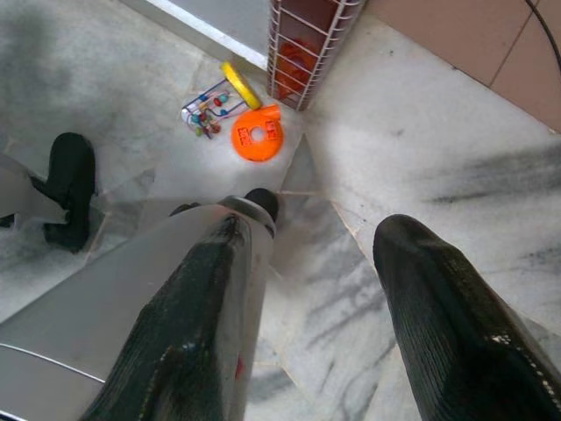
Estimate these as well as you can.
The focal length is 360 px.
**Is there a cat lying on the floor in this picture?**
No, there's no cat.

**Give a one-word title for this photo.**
Floor

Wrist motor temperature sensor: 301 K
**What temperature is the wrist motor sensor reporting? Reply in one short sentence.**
The wrist motor sensor reports 301 K.

**What is the depth value of the bead maze toy located at (x=211, y=113)?**
About 61.9 cm

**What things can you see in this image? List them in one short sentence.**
I can see a round orange object, a yellow ring-like piece, a small frame with colourful beads, a white wire rack, black gripper fingers and a marbled floor.

